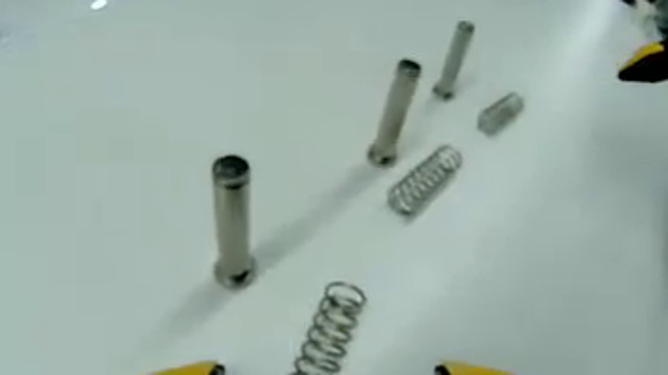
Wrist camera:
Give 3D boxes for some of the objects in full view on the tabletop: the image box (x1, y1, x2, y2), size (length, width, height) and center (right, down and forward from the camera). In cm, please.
metal pin: [211, 155, 255, 288], [1.4, 1.0, 5.9], [-3.4, 1.6, 13.1] cm

